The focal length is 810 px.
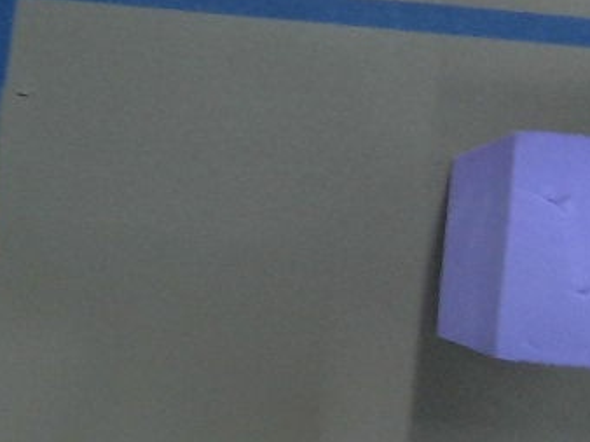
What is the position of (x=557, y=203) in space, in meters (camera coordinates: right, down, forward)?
(0.068, -0.005, 0.213)

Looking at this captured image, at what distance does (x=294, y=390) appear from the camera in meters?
0.266

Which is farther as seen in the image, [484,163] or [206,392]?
[206,392]

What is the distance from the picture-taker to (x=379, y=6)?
0.273 m

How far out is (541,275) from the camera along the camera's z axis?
0.212 metres

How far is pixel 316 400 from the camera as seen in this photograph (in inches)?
10.48

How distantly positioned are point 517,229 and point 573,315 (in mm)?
26

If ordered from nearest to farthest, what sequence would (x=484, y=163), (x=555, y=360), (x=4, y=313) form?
1. (x=555, y=360)
2. (x=484, y=163)
3. (x=4, y=313)

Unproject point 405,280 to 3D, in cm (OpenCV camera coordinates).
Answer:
(3.6, 2.0, 27.0)

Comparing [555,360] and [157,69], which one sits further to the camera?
[157,69]

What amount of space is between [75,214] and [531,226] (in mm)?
142

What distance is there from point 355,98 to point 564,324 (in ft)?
0.335

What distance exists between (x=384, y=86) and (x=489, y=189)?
0.060 meters

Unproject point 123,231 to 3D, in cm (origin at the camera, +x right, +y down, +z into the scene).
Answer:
(-5.7, 0.3, 26.3)

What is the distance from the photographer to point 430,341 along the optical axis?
10.63 inches

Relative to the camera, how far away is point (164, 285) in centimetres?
26.3

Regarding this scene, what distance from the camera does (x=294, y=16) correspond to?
271 mm

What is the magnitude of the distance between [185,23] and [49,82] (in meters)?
0.050

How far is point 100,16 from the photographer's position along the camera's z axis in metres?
0.265

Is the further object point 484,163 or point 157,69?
point 157,69

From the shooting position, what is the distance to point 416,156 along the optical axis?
27.2 cm

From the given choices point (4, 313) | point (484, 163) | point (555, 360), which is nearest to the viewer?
point (555, 360)

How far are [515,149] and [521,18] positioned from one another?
84mm
